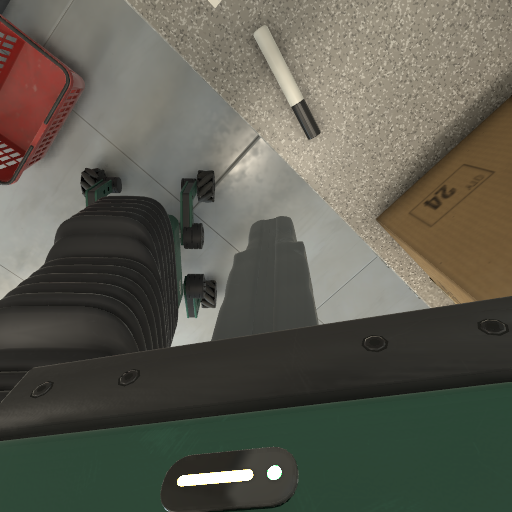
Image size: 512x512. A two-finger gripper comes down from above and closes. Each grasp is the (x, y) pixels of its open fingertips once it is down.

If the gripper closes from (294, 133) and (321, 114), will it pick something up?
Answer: No

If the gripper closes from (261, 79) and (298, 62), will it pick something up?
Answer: Yes

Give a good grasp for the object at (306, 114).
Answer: [[273, 95], [302, 76]]

